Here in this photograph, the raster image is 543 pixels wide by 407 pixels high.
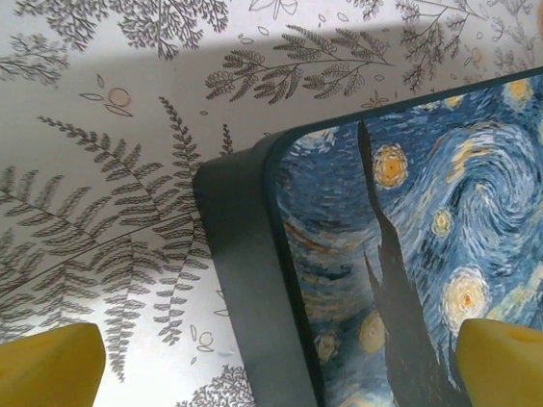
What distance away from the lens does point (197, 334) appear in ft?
0.522

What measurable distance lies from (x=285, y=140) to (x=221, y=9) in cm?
10.1

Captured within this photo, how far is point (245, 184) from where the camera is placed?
3.92 inches

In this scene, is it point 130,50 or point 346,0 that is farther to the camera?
point 346,0

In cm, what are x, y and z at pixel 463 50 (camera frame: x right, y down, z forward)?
(12.1, -9.7, 23.3)

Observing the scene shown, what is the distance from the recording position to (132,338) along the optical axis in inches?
5.80

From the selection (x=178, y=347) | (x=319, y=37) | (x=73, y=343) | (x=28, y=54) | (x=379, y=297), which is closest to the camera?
(x=73, y=343)

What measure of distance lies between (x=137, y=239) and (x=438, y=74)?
19.4 centimetres

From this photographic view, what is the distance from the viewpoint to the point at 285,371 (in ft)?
0.384

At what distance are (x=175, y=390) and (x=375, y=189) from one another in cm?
11.8

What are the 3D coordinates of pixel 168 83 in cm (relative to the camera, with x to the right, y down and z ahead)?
(-4.2, -4.9, 15.2)

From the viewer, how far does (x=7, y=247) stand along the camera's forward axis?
0.128m

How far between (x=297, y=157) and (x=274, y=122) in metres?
0.085

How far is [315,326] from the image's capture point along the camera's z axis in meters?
0.097

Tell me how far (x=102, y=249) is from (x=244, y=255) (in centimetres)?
6.0

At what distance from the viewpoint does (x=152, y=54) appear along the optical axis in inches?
5.86

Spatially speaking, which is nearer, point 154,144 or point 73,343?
point 73,343

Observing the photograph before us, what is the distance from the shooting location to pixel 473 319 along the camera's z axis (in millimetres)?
88

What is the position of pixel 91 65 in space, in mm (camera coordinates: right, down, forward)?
(-67, -51, 139)

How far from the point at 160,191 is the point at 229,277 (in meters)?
0.044

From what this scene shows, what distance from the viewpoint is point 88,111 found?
13.9 centimetres

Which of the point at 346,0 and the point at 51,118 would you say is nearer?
the point at 51,118

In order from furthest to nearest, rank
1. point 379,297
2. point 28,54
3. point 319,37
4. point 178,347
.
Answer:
point 319,37
point 178,347
point 28,54
point 379,297
